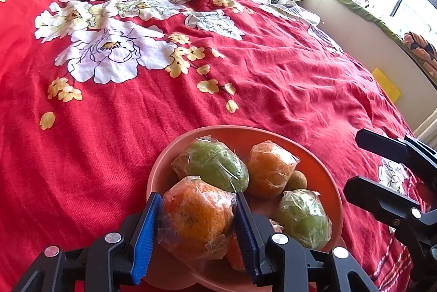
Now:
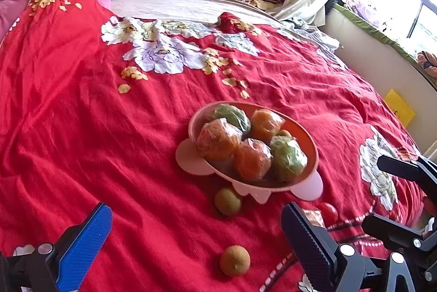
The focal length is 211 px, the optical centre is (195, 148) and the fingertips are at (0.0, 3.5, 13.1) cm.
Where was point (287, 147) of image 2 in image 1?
[308, 217]
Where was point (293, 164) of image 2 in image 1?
[317, 245]
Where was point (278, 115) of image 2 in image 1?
[286, 147]
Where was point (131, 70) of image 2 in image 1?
[59, 85]
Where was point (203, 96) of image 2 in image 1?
[169, 118]
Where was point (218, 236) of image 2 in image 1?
out of view
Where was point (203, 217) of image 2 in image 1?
out of view
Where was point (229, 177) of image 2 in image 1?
[221, 285]
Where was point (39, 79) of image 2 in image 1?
out of view
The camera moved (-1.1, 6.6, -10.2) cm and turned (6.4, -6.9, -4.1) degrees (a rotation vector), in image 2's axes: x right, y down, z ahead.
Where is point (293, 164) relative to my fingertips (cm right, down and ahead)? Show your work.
In image 1: (317, 245)
Lens distortion: too large to triangulate
Depth ≈ 19.6 cm
Right of the camera ≈ 9.9 cm
Down from the camera ≈ 1.6 cm
Offset = (right, down, depth) − fingertips = (9.9, 1.6, 19.6) − (0.0, 3.5, 13.1) = (9.9, -1.9, 6.5) cm
Would closing now pinch that exact spot? no
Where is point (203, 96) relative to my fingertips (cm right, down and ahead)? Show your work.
In image 1: (169, 118)
Lens distortion: small
Without the rotation = (169, 118) rotated by (-6.4, 6.9, 4.1) degrees = (196, 141)
Parallax in y = 141 − 96 = 45 px
Pixels from centre = 141 − 148 = -7 px
Depth = (focal length × move down − pixels from centre × move ahead) ÷ parallax = (211 × 6.6 − (-7) × (-10.2)) ÷ 45 = (1392.6 − 71.4) ÷ 45 = 1321.2 ÷ 45 = 29.4 cm
Right of the camera = (x − centre x) × depth ÷ focal length = (203 − 195) × 29.4 ÷ 211 = 1.1 cm
Down from the camera = (y − centre y) × depth ÷ focal length = (96 − 148) × 29.4 ÷ 211 = -7.2 cm
Offset = (right, down, depth) − fingertips = (1.1, -7.2, 29.4) − (0.0, 3.5, 13.1) = (1.1, -10.7, 16.3) cm
Would closing now pinch that exact spot? no
